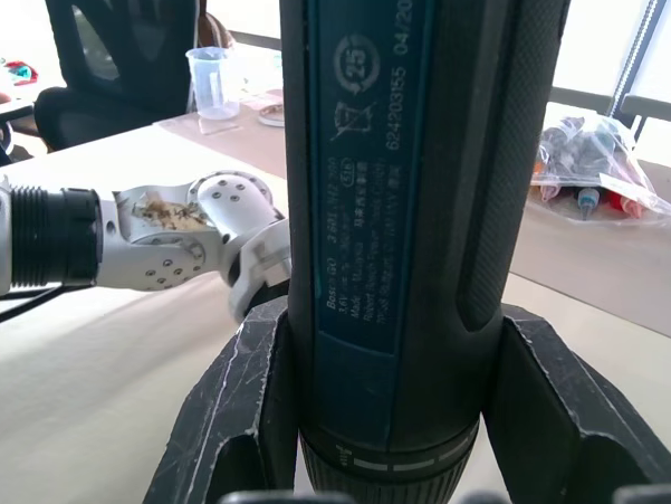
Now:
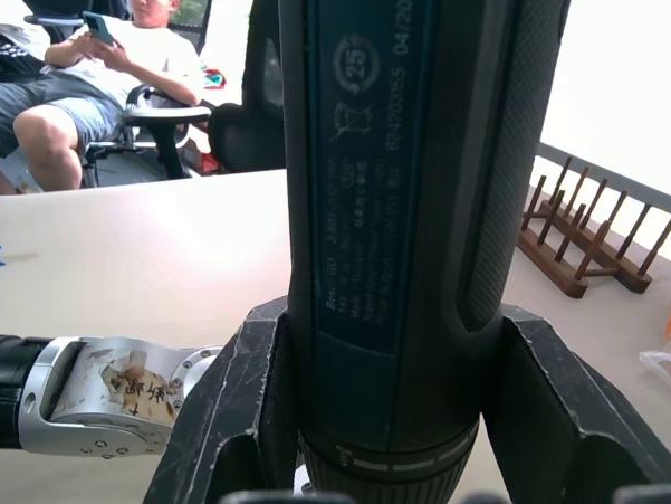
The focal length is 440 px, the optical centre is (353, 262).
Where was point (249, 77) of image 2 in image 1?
[67, 58]
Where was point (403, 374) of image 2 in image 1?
on the gripper
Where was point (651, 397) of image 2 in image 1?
hidden
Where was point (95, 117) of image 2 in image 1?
out of view
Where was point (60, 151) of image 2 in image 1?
out of view
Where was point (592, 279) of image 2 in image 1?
hidden
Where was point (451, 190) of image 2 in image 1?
on the gripper
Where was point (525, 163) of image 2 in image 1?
on the gripper
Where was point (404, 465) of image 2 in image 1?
on the gripper
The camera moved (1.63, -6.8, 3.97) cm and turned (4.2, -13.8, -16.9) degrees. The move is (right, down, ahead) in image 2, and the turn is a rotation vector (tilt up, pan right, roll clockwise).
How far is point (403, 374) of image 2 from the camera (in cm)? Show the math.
Same point in image 1: it moves with the camera, so can't triangulate
Depth by eye ≈ 6.7 cm
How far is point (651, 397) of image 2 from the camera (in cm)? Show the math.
Same point in image 1: hidden, so can't triangulate
Depth by eye ≈ 38.4 cm
